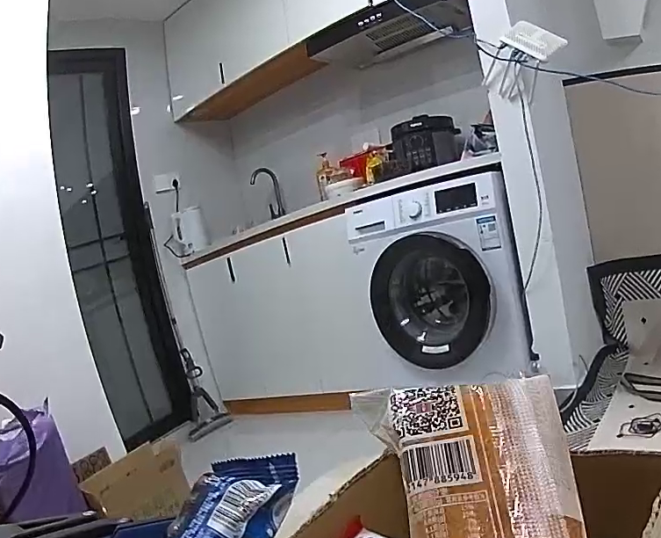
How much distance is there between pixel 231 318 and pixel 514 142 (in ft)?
6.421

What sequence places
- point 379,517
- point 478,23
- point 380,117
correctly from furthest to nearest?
point 380,117, point 478,23, point 379,517

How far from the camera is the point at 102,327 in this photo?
3000 millimetres

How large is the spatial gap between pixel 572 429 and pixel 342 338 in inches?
49.88

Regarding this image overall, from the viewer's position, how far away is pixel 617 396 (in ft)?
5.773

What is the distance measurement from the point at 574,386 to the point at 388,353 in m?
0.891

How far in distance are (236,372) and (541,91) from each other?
7.475 ft

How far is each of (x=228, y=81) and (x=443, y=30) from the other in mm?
1282

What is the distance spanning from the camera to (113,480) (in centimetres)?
160.1

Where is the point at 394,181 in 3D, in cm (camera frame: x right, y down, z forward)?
(24.7, -36.3, 221.7)

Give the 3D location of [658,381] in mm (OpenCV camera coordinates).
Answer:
(1287, 405, 1807)

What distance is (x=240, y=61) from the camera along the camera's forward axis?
3.042m

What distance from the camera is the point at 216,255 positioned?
10.430ft

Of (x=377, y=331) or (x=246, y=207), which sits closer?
(x=377, y=331)

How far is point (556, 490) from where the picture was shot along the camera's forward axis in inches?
3.96

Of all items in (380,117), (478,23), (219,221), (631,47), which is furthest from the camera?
(219,221)

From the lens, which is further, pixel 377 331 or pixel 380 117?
pixel 380 117

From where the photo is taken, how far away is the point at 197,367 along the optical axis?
3.369 metres

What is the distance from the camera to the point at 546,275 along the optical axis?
1.829m

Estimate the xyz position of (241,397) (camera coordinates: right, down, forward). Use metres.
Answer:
(-0.564, 0.753, 3.251)

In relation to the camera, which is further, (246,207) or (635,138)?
(246,207)

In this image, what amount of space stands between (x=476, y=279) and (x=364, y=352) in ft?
2.629

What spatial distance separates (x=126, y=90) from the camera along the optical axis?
323.4cm
